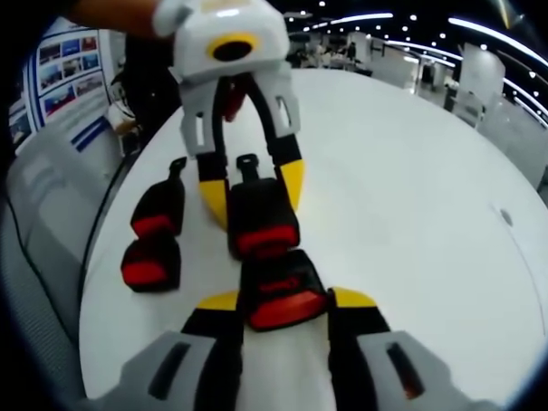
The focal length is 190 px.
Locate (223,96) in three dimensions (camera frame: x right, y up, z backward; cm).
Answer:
(-4.2, 9.0, -13.6)

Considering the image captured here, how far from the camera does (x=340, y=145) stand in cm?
27.0

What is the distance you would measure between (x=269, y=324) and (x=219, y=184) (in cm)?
10.8

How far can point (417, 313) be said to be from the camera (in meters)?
0.098

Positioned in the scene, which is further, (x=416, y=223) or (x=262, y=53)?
(x=416, y=223)

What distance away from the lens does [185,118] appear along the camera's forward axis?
12.9 centimetres

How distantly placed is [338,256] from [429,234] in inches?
4.25

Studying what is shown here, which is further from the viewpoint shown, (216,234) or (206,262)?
(216,234)

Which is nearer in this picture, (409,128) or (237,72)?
(237,72)

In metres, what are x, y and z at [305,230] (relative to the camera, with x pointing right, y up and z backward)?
(0.028, -0.022, -0.165)

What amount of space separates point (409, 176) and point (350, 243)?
152 mm

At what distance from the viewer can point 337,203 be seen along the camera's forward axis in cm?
18.5

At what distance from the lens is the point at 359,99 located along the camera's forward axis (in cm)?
48.5

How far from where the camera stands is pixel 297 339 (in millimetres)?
103

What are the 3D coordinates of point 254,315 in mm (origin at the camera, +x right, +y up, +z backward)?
(-11, -63, -96)

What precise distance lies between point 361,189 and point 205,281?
183mm

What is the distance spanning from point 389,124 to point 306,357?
0.438 metres

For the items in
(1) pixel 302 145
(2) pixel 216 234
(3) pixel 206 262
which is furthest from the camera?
(1) pixel 302 145

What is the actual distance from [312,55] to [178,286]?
569.2cm

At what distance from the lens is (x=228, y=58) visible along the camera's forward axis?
9.3 cm

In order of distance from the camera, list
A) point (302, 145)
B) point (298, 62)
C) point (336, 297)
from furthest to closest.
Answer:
point (298, 62) > point (302, 145) > point (336, 297)

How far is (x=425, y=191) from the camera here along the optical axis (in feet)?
0.617

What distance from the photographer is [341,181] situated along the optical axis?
20.8 cm
